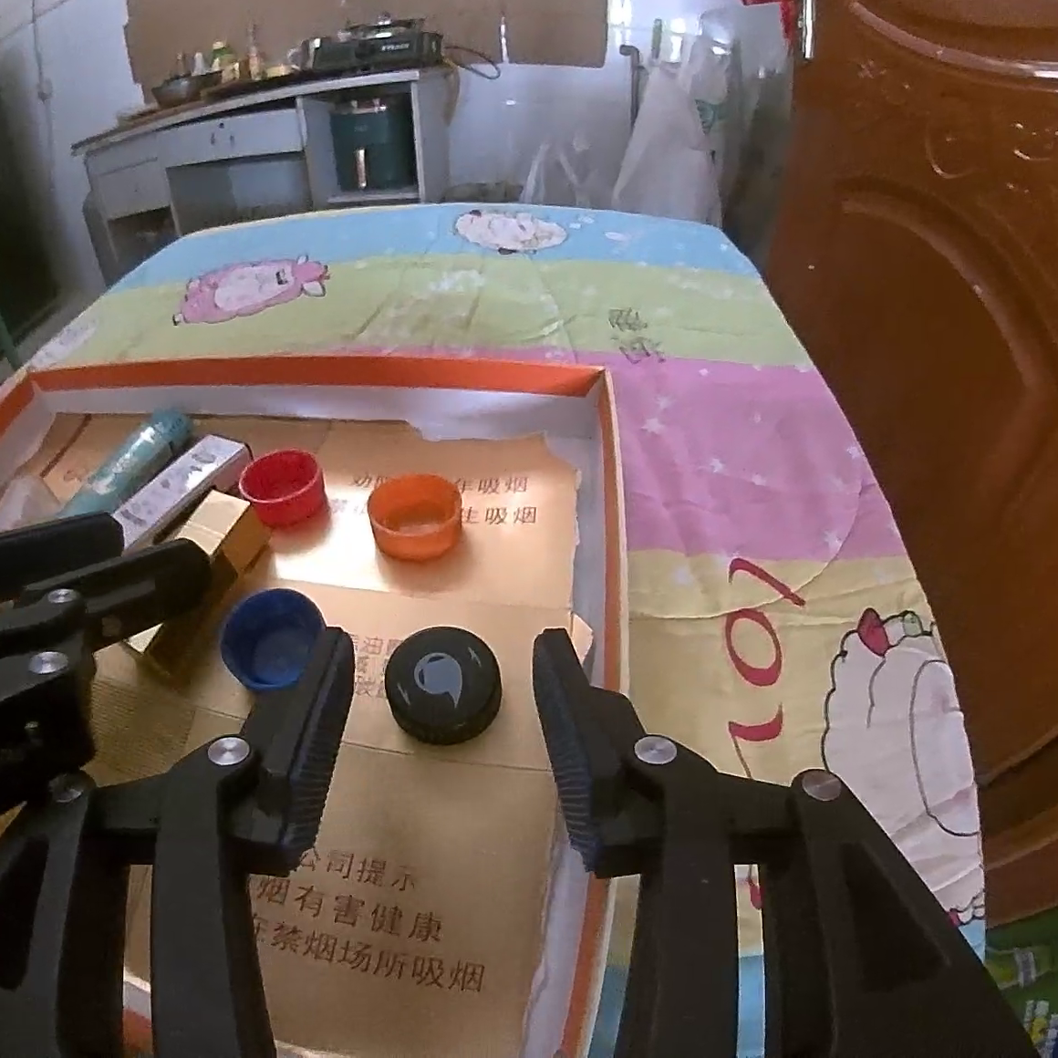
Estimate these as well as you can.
Taking error as where the robot ended minus where it should be, in image x increasing rightward: if it should be at the blue cap @ x=267, y=636 but ended at the black round cap @ x=445, y=689, is the error negative or positive?

positive

To slide the cartoon-print cloth @ x=784, y=644 away from the centre of the photo, which side of it should you push on, right or left?

left

Suppose a calibration error shifted a marker from the blue cap @ x=267, y=636 to the black round cap @ x=445, y=689. In which direction is the shift, right or left?

right

